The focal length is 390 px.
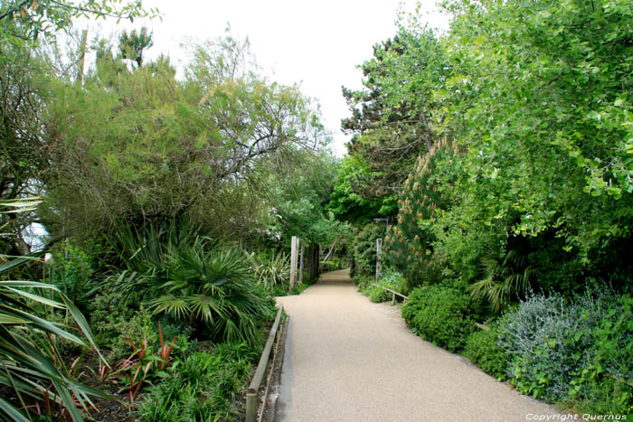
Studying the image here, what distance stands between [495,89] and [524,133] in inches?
28.4

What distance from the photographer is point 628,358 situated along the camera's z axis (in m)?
4.08

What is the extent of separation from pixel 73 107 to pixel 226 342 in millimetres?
3830

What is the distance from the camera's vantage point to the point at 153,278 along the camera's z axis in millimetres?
6312

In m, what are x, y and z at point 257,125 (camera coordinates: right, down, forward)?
(-1.05, -1.53, 7.01)

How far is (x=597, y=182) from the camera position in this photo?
9.05 ft

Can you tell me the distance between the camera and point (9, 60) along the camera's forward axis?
415cm

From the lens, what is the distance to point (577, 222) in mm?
4223

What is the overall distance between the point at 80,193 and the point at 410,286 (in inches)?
343

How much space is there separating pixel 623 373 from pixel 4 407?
5.41 metres

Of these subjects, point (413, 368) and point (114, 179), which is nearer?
point (114, 179)

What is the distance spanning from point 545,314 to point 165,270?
5.73 m

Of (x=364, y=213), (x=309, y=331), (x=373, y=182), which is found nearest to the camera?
(x=309, y=331)

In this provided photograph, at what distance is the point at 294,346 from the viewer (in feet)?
26.0

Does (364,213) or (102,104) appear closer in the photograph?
(102,104)

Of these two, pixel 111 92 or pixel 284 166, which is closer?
pixel 111 92

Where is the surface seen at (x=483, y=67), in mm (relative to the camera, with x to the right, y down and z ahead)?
(1822, -1570, 4305)

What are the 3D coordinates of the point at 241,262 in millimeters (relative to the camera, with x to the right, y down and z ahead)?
(-1331, 920, 7031)

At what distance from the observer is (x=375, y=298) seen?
1497 centimetres

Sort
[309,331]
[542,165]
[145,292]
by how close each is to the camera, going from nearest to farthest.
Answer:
[542,165] → [145,292] → [309,331]

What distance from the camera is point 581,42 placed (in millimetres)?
3555

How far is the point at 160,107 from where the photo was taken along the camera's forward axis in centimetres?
655

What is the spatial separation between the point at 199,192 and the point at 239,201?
1.36 meters
